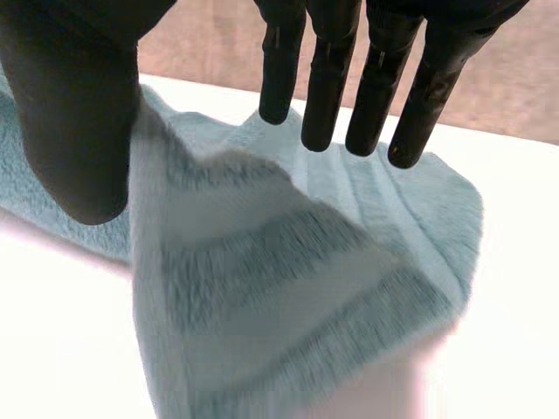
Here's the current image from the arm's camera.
Find the depth of the point at column 78, row 296. Round it. Answer: about 25 centimeters
Find the depth of the point at column 203, row 59. Round it. Answer: about 66 centimeters
Find the depth of the point at column 552, row 258. Round it. Answer: about 34 centimeters
